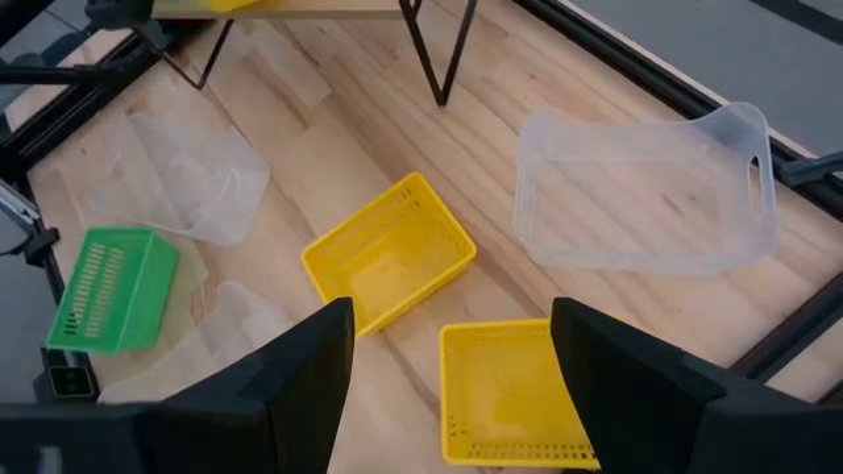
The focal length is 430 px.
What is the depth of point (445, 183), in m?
0.494
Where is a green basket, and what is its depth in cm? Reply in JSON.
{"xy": [107, 323], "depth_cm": 55.5}
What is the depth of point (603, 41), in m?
0.488
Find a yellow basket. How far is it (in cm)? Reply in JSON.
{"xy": [399, 249], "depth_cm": 48.0}
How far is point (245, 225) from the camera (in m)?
0.550
